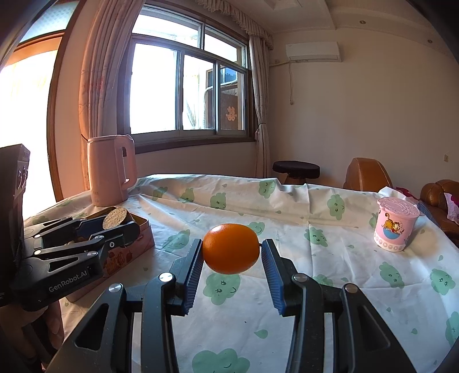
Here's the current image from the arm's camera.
**Question:** in the image, relative to the orange at (230,246), is the pink kettle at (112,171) left or right?
A: left
B: right
**Answer:** A

**Question:** Does the orange at (230,246) come in narrower than 2.1 cm?
A: Yes
B: No
**Answer:** B

**Question:** Up or down in the image: which way must the orange at (230,246) move to reach the pink kettle?
A: up
B: down
**Answer:** A

**Question:** Benchmarked against the orange at (230,246), is the pink kettle farther or closer from the viewer's standpoint?
A: closer
B: farther
**Answer:** B

